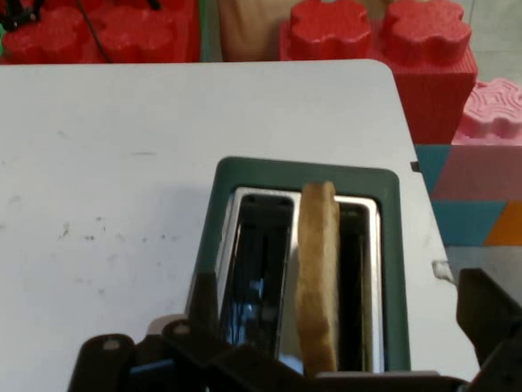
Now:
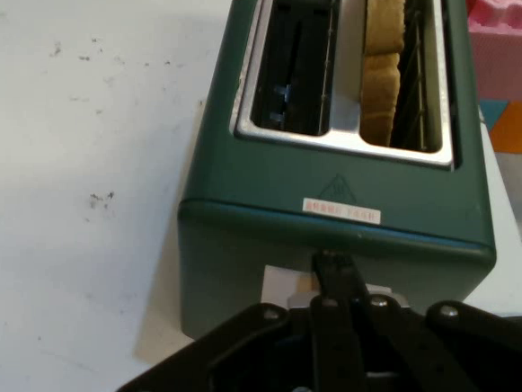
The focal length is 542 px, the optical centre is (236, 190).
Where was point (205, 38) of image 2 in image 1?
[196, 209]
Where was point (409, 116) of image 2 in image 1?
[358, 340]
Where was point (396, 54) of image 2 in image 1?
[324, 330]
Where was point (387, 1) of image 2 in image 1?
[311, 298]
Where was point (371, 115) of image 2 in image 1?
[313, 370]
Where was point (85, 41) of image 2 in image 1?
[90, 220]
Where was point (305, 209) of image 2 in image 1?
out of view
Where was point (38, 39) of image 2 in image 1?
[48, 221]
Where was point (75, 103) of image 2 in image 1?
[80, 285]
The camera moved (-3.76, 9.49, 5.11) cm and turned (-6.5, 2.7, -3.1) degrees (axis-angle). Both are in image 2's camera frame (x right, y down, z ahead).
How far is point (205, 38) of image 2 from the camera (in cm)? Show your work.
In image 1: (196, 209)
Lens distortion: small
Corrected for the turn = (196, 209) rotated by (6.5, -2.7, 3.1) degrees = (171, 144)
Shift in y = 144 - 38 = 106 px
Pixels from centre = 144 - 190 = -46 px
Depth = (focal length × move down - pixels from centre × move ahead) / shift = (542 × 9.49 - (-46) × 5.11) / 106 = (5143.58 - (-235.06)) / 106 = 5378.64 / 106 = 50.7 cm
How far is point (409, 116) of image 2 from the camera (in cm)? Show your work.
In image 1: (358, 340)
Lens distortion: small
Corrected for the turn = (358, 340) rotated by (6.5, -2.7, 3.1) degrees = (322, 280)
Shift in y = 280 - 116 = 164 px
Pixels from centre = 280 - 190 = 90 px
Depth = (focal length × move down - pixels from centre × move ahead) / shift = (542 × 9.49 - 90 × 5.11) / 164 = (5143.58 - 459.9) / 164 = 4683.68 / 164 = 28.6 cm
